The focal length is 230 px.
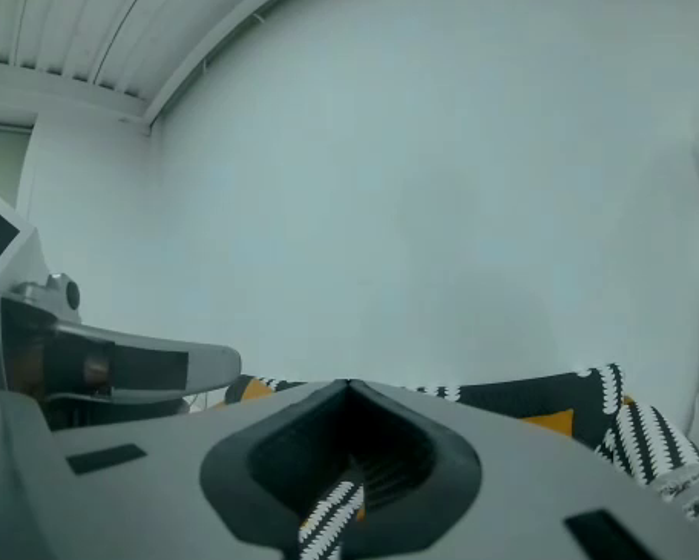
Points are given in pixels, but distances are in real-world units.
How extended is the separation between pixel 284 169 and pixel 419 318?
0.776 meters

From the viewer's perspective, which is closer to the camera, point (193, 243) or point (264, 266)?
point (264, 266)

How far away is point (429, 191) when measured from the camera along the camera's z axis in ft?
2.097

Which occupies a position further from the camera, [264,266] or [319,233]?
[264,266]

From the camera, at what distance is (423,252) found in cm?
66.4

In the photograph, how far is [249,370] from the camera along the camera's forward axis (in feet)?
3.489

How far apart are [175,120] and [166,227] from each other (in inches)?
34.69

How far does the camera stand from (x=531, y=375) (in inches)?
21.31

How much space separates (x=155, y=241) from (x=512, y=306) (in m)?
2.141

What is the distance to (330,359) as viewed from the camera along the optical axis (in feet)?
2.767

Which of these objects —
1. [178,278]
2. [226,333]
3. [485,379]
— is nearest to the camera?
[485,379]

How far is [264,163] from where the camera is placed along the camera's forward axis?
929mm

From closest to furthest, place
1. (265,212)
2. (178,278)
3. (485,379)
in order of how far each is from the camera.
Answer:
(485,379), (265,212), (178,278)

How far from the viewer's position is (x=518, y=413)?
492 mm

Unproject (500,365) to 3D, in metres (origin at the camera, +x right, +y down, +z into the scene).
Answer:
(0.435, 0.254, 0.582)

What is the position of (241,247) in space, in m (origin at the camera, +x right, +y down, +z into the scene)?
(-0.505, -0.146, 1.017)

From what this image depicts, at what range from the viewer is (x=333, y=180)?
78.3 centimetres

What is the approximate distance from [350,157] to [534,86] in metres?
0.653

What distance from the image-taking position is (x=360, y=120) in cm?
71.9

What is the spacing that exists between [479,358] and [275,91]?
138.7 centimetres

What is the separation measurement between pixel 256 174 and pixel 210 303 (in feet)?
2.379

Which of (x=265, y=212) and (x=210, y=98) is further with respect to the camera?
(x=210, y=98)

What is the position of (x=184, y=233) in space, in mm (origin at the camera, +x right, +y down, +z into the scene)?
(-1033, -276, 1257)
